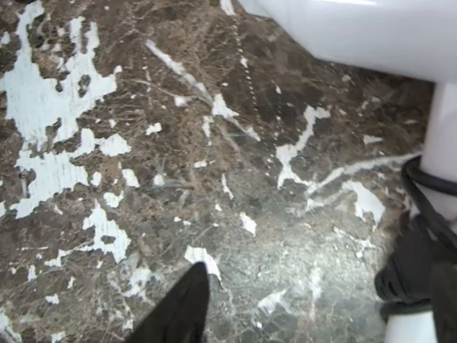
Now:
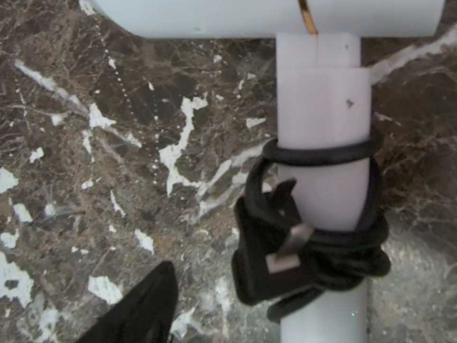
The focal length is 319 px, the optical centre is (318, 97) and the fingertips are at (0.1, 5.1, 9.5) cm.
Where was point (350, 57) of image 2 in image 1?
out of view
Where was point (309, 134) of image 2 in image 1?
out of view
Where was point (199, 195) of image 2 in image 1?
[308, 193]
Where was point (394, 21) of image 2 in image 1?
out of view
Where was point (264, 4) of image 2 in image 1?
[455, 59]
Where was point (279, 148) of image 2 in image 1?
[427, 174]
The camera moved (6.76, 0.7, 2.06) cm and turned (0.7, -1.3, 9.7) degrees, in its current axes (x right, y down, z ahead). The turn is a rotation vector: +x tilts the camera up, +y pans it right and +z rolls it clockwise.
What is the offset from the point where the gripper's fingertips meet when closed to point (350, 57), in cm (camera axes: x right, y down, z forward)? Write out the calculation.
Same point in image 1: out of view, so can't triangulate
Depth ≈ 10.4 cm
Right of the camera = (x − centre x) × depth ÷ focal length = (350 − 318) × 10.4 ÷ 319 = 1.0 cm
Down from the camera = (y − centre y) × depth ÷ focal length = (57 − 97) × 10.4 ÷ 319 = -1.3 cm
From the fingertips = (right, down, depth) − fingertips = (1.0, -1.3, 10.4) − (0.1, 5.1, 9.5) = (0.9, -6.4, 0.9) cm
If I closed now, would that point be between the fingertips? no
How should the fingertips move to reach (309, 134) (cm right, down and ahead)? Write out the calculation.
Same point in image 1: out of view, so can't triangulate
Depth ≈ 10.3 cm
Right of the camera = (x − centre x) × depth ÷ focal length = (309 − 318) × 10.3 ÷ 319 = -0.3 cm
Down from the camera = (y − centre y) × depth ÷ focal length = (134 − 97) × 10.3 ÷ 319 = 1.2 cm
From the fingertips = (right, down, depth) − fingertips = (-0.3, 1.2, 10.3) − (0.1, 5.1, 9.5) = (-0.4, -3.9, 0.8) cm
If I closed now, would that point be between the fingertips? no
